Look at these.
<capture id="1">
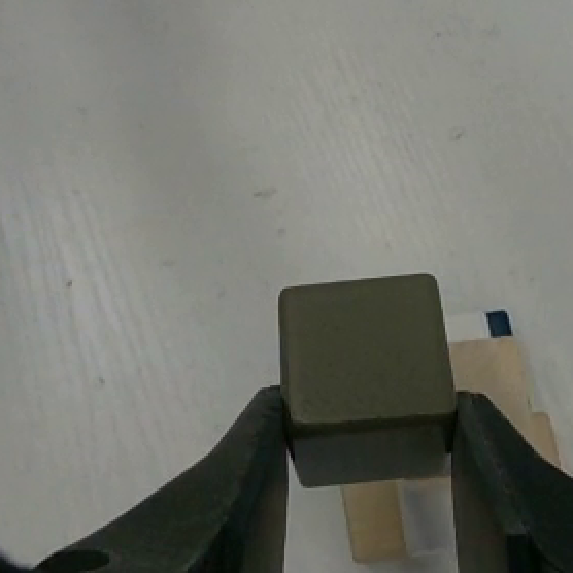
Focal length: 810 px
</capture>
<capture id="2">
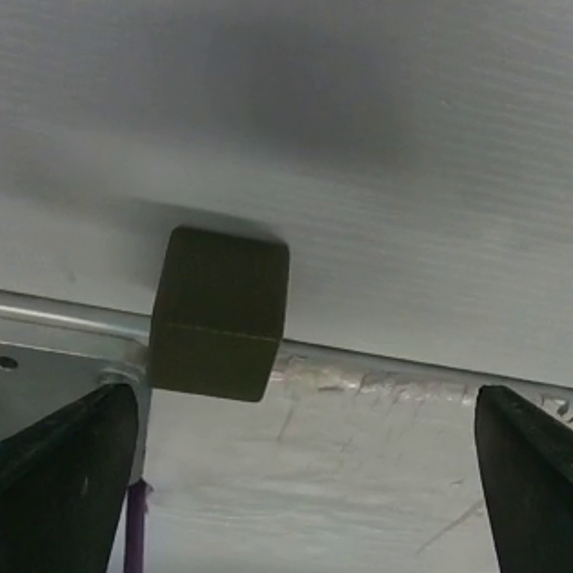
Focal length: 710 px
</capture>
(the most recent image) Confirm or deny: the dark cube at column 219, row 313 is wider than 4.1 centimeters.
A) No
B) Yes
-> A
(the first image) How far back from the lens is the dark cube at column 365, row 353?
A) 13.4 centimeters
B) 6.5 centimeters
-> A
